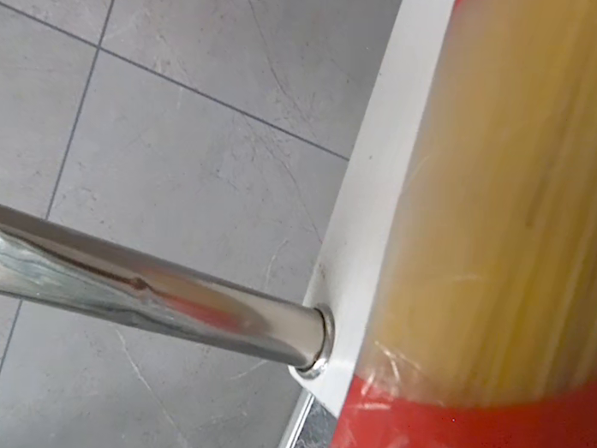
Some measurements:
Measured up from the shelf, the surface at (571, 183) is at 3.0 centimeters.
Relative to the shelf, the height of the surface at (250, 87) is 1.5 centimeters.
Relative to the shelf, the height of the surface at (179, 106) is 5.4 centimeters.
